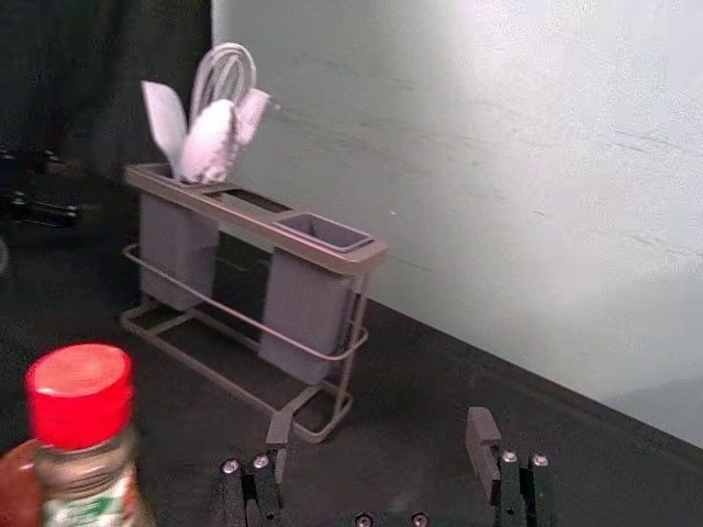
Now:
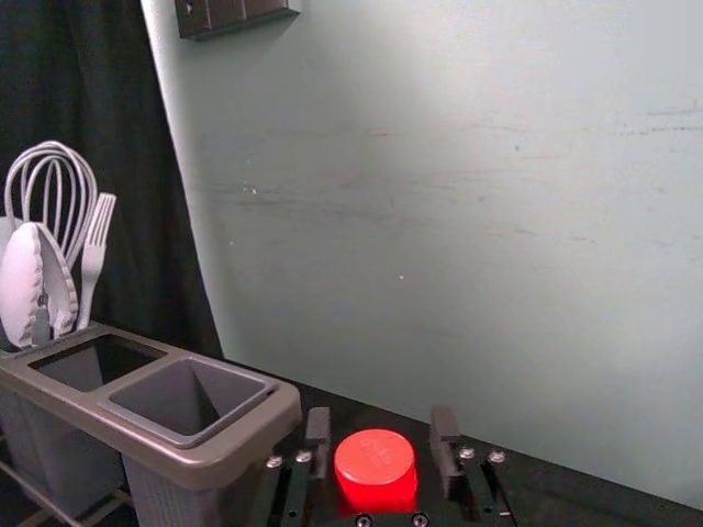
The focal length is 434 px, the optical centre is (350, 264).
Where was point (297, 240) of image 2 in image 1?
[306, 160]
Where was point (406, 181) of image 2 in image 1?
[418, 133]
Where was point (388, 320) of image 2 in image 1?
hidden
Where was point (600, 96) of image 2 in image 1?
[587, 106]
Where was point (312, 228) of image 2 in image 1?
[323, 153]
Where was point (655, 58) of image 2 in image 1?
[633, 90]
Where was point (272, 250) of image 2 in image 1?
[280, 164]
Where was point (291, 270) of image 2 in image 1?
[293, 185]
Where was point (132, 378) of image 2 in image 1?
[282, 216]
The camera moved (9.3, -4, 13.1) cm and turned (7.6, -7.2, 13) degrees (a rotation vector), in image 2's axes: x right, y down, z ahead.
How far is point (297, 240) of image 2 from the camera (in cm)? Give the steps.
Same point in image 1: (306, 160)
Lens distortion: small
Corrected for the turn = (306, 160) rotated by (-7.6, 7.2, -13) degrees = (345, 226)
Parallax in x = 345 - 297 = 48 px
Pixels from centre = 345 - 350 = -5 px
Depth = (focal length * move right - pixels from centre * move ahead) / parallax = (434 * 9.3 - (-5) * 13.1) / 48 = (4036.2 - (-65.5)) / 48 = 4101.7 / 48 = 85.5 cm
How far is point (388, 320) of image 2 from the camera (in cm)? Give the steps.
Same point in image 1: hidden, so can't triangulate
Estimated depth ~ 78.6 cm
